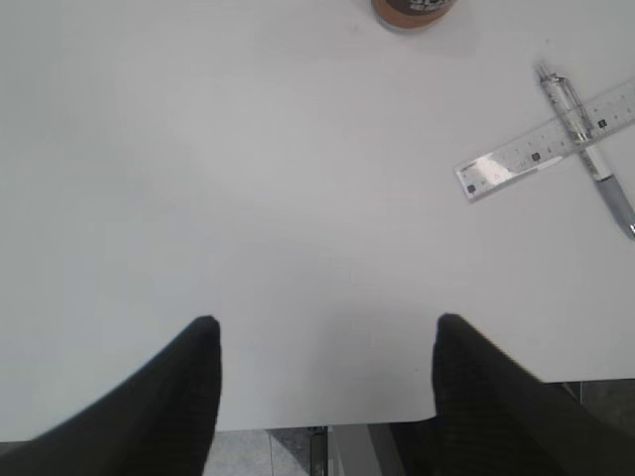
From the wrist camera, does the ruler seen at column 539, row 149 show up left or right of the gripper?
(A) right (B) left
(A) right
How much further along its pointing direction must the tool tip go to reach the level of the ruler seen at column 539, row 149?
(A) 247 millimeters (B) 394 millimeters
(A) 247 millimeters
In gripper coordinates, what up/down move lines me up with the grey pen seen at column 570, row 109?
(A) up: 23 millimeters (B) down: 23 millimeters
(A) up: 23 millimeters
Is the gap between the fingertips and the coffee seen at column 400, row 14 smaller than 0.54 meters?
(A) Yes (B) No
(A) Yes
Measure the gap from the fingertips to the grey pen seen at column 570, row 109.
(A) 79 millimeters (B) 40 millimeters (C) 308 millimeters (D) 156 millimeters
(C) 308 millimeters
